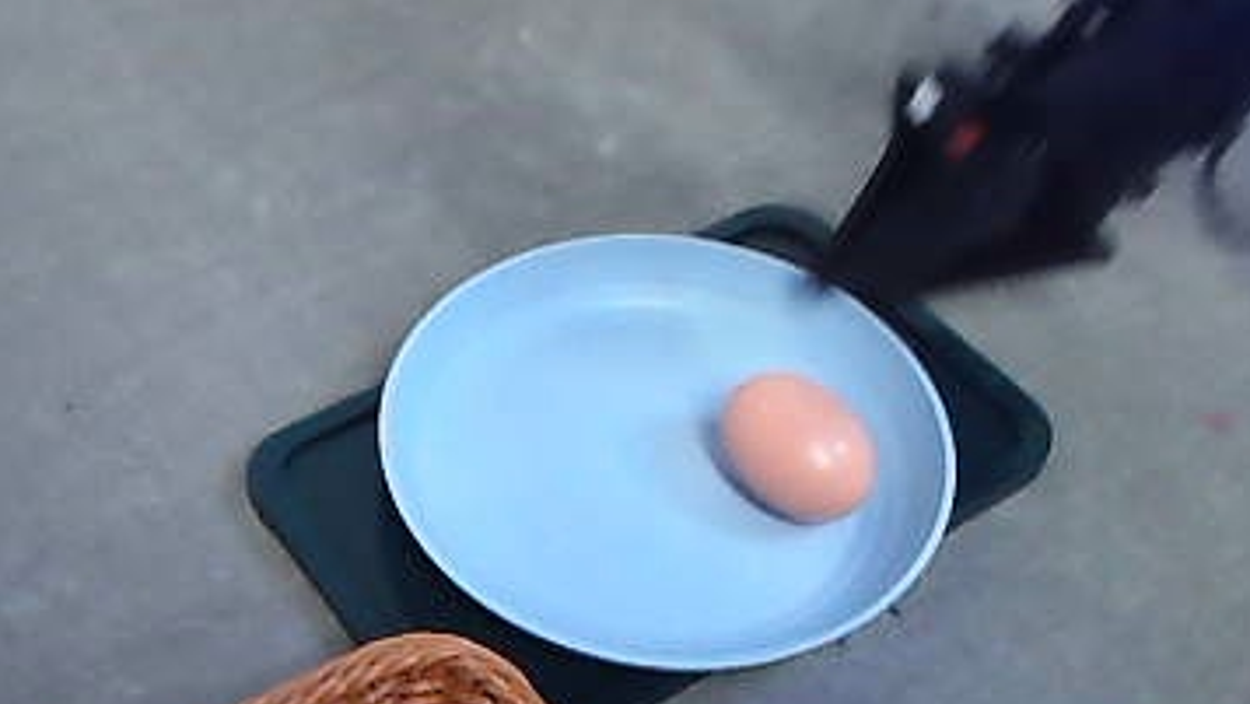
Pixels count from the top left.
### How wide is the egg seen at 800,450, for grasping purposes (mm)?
Around 62 mm across.

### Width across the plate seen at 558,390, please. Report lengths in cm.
About 20.6 cm.

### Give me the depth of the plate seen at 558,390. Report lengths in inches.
Around 24.2 in.

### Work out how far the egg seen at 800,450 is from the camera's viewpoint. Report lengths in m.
About 0.572 m from the camera.

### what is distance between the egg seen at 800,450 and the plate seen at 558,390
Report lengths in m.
About 0.097 m apart.

